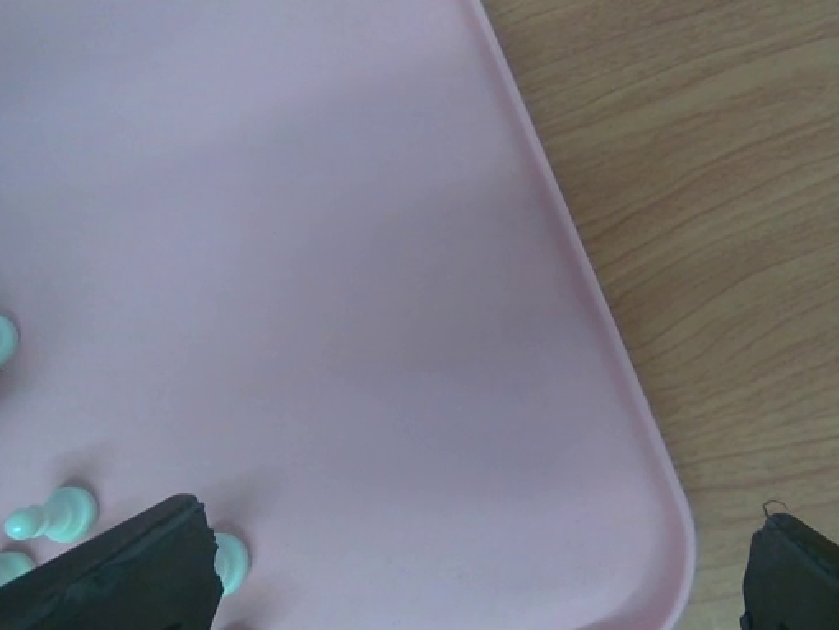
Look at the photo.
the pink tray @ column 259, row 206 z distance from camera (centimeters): 20
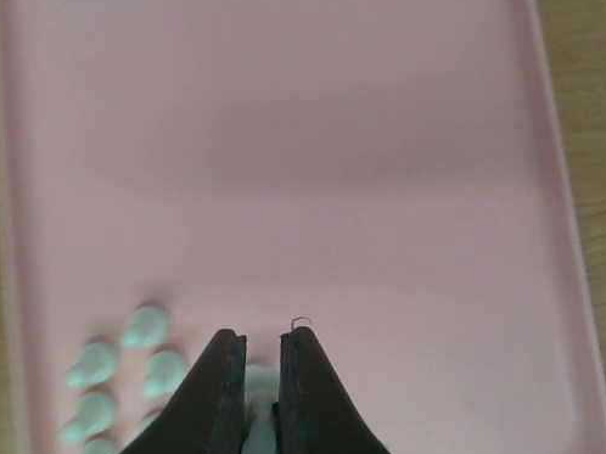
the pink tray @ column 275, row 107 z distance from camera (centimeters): 20
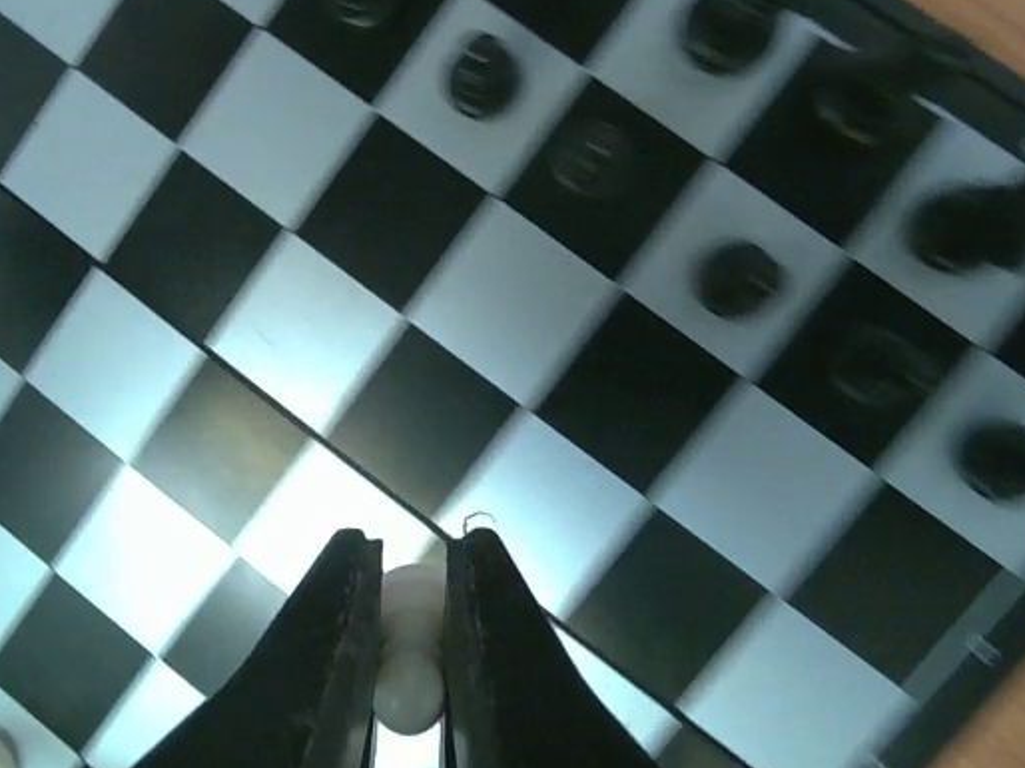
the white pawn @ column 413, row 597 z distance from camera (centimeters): 9
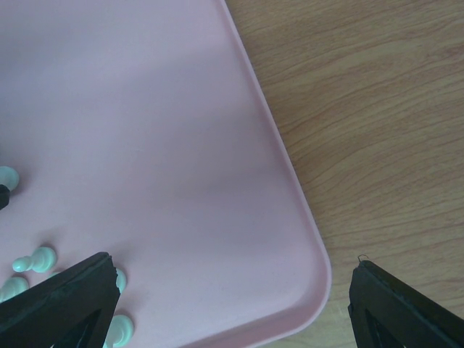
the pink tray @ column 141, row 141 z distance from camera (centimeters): 19
